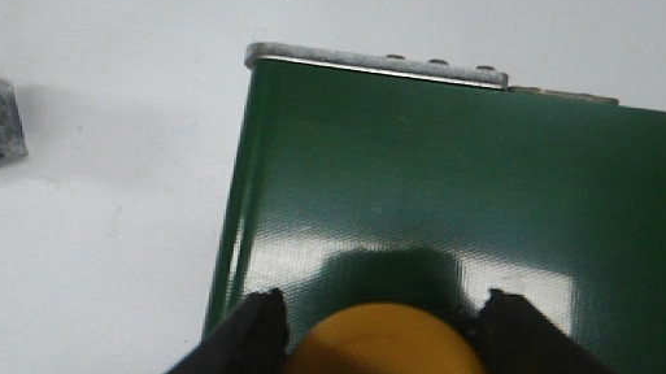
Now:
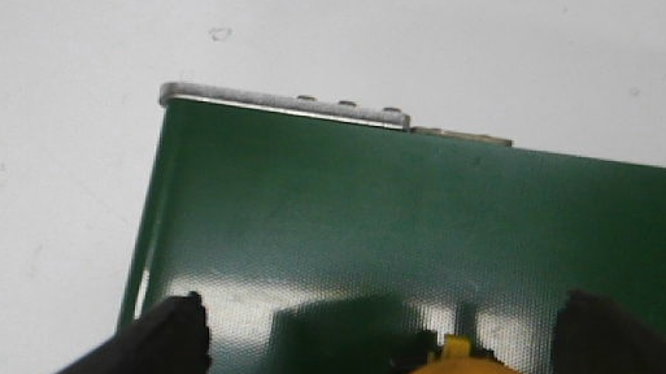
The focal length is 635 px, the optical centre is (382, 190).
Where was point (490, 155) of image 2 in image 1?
[587, 114]
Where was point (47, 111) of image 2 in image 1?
[122, 71]
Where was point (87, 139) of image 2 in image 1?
[163, 100]
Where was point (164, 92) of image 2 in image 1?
[251, 53]
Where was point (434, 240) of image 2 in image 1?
[531, 205]
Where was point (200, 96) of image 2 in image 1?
[289, 57]
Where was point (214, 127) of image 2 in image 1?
[304, 88]
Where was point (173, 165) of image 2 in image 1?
[263, 127]
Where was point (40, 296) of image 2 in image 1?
[123, 256]
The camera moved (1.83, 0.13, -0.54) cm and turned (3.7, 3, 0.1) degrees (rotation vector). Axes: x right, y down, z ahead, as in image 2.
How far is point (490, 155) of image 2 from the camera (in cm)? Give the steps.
In image 1: (587, 114)
Lens distortion: small
Without the rotation = (587, 114) rotated by (-3.7, -3, -0.1) degrees = (550, 156)
Disparity in x = 550 - 490 = 60 px
Pixels from centre = 550 - 382 = 168 px
Depth = (focal length * move right - pixels from centre * move ahead) / disparity = (635 * 1.83 - 168 * (-0.54)) / 60 = (1162.05 - (-90.72)) / 60 = 1252.77 / 60 = 20.9 cm
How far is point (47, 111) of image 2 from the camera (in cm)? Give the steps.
In image 1: (122, 71)
Lens distortion: small
Without the rotation = (122, 71) rotated by (-3.7, -3, -0.1) degrees = (85, 111)
Disparity in x = 85 - 47 = 38 px
Pixels from centre = 85 - 382 = -297 px
Depth = (focal length * move right - pixels from centre * move ahead) / disparity = (635 * 1.83 - (-297) * (-0.54)) / 38 = (1162.05 - 160.38) / 38 = 1001.67 / 38 = 26.4 cm
